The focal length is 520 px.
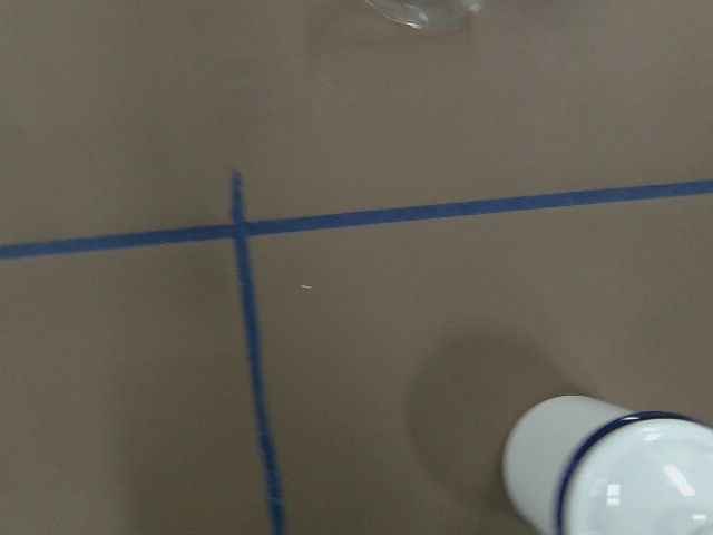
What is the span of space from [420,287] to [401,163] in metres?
0.088

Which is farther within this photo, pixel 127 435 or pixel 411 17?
pixel 411 17

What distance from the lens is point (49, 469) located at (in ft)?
1.124

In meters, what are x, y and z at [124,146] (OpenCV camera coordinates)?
(-0.162, -0.086, 0.360)

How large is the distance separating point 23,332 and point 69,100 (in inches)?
6.43

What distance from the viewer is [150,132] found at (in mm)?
361

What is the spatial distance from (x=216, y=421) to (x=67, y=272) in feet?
0.473

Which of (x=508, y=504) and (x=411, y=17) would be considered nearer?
(x=508, y=504)

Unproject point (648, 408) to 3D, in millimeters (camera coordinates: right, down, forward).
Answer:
(200, 95, 354)

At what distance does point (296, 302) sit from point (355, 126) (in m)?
0.130

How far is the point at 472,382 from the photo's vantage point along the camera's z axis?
0.352 m

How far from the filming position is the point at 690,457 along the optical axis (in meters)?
0.240

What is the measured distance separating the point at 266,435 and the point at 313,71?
253mm

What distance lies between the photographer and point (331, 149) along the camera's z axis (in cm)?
36.2

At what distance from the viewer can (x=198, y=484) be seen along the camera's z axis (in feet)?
1.126

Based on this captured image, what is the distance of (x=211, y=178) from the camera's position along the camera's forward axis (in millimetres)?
359

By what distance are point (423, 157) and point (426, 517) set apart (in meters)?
0.245

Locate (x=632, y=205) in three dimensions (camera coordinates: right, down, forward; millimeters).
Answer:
(194, -45, 364)

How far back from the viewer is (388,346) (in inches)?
13.90

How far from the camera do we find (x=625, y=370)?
355 millimetres
